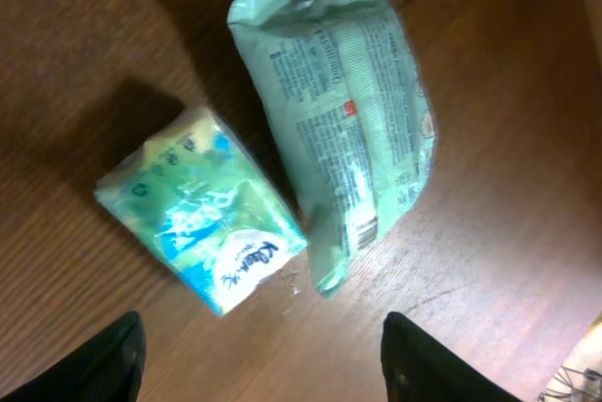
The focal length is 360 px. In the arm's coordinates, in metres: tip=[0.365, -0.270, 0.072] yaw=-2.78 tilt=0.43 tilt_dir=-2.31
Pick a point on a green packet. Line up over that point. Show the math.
Green packet: pixel (190, 194)
Going straight down, the gripper lands at: (211, 264)
Offset right in the image: about -0.007 m
Offset up in the image: about 0.028 m
Image right, in the arm's axes = (cos(yaw), sin(yaw)) = (cos(-2.78), sin(-2.78)) = (-0.935, -0.354)
Image up, in the arm's axes = (-sin(yaw), cos(yaw)) = (0.354, -0.935)
Move = offset right * image right + offset up * image up = -0.007 * (-0.935, -0.354) + 0.028 * (0.354, -0.935) = (0.016, -0.024) m
Target = tip + move = (0.365, -0.270) + (0.016, -0.024) = (0.381, -0.294) m
Distance to move = sqrt(0.016^2 + (-0.024)^2) = 0.029 m
Lined up before the move (within 0.02 m)? 0.029 >= 0.02, so no
